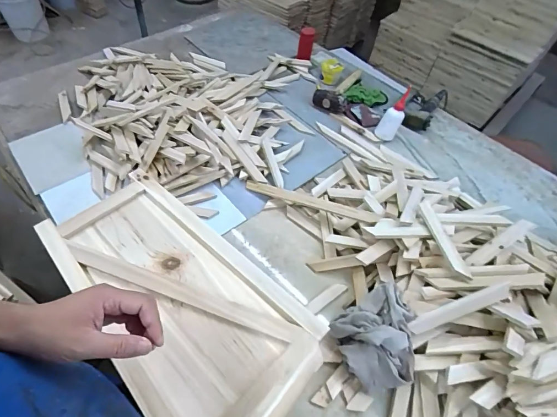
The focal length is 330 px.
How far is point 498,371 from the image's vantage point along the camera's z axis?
58.7cm

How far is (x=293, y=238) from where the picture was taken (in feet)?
2.789

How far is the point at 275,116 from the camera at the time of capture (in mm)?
1089

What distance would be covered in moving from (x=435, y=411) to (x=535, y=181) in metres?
0.780

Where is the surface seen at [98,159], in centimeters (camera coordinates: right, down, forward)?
(-52.0, -14.2, 92.2)

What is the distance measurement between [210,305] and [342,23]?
2.157 meters

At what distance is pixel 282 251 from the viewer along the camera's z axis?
0.830m

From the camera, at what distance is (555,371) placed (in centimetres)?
56.1

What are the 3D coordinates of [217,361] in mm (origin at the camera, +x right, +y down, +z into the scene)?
(-87, 214, 459)

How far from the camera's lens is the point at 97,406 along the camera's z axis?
31.9 cm

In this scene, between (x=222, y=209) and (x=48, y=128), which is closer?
(x=222, y=209)

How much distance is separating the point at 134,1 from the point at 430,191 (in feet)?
6.784

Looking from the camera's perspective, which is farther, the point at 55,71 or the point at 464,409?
the point at 55,71

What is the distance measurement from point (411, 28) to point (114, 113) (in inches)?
66.39

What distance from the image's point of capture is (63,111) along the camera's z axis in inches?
42.73

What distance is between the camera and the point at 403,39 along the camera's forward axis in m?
1.901

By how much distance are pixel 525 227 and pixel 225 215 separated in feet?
2.148

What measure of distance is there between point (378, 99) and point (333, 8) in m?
1.054

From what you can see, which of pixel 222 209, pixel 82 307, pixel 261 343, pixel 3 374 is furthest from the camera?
pixel 222 209

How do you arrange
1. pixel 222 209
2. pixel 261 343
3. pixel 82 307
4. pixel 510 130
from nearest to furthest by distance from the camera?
pixel 82 307 < pixel 261 343 < pixel 222 209 < pixel 510 130

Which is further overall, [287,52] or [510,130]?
[510,130]

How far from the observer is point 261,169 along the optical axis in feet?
3.124

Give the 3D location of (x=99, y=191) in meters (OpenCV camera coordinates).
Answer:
(-0.488, -0.047, 0.872)
